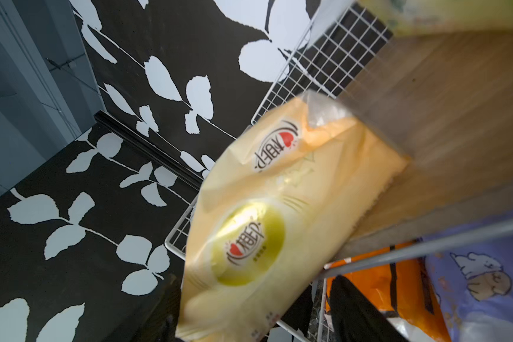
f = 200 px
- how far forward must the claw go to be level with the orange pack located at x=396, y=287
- About 3.8 cm
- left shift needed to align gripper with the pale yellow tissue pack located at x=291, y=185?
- No
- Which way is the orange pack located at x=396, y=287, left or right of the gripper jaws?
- Right
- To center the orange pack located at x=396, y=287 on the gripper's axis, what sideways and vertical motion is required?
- 11.1 cm to the right, 5.7 cm down
